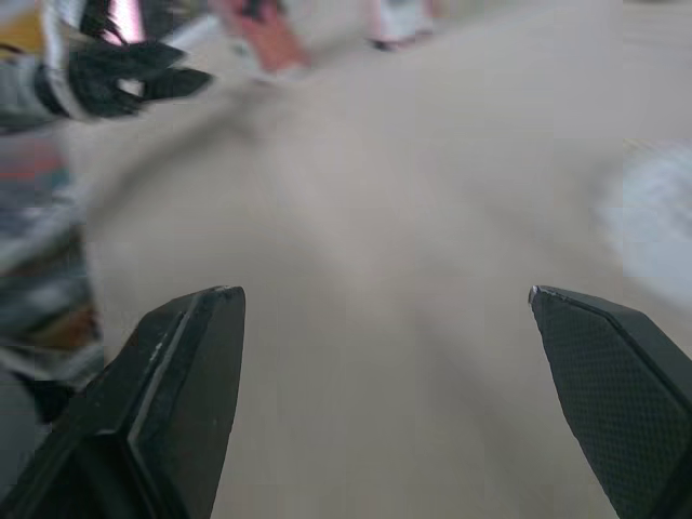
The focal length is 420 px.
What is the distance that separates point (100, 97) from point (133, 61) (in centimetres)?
4.6

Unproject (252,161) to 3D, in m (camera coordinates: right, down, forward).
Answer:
(-0.075, -0.079, 0.333)

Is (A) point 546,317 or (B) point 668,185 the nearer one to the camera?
(A) point 546,317

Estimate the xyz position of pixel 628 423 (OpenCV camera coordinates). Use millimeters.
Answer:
(45, 26, 67)

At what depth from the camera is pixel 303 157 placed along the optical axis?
30.9cm

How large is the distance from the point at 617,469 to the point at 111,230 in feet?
1.21

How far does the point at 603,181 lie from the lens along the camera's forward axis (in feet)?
0.63

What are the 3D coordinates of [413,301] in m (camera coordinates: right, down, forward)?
(0.029, 0.018, 0.188)

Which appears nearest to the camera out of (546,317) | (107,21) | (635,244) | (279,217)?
(546,317)

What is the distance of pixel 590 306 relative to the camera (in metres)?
0.08

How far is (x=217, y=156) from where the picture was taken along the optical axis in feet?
1.18

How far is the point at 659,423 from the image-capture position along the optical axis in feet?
0.20

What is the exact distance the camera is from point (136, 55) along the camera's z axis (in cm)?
36.1

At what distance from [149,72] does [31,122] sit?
117mm

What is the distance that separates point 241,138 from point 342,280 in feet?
0.69

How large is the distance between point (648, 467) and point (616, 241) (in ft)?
0.43

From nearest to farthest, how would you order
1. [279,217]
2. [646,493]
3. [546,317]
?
[646,493] → [546,317] → [279,217]

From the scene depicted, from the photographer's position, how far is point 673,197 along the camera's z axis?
0.17m

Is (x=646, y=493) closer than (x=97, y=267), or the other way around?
(x=646, y=493)

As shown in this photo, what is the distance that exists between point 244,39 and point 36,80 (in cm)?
18.3

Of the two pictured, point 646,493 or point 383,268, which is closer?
point 646,493

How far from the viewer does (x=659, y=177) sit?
181 millimetres

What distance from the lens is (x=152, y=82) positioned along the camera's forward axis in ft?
1.25
